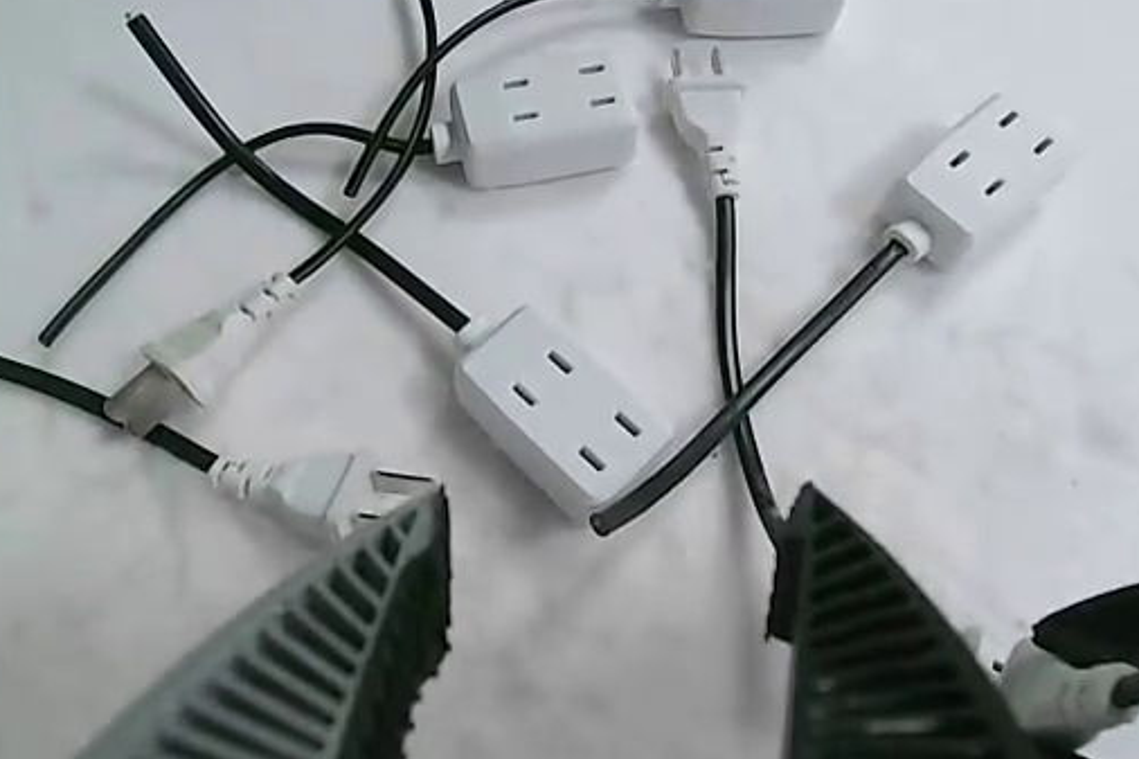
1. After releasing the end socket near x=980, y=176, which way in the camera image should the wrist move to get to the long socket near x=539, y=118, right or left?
left
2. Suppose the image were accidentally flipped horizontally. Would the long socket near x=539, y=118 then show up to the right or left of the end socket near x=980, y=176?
right
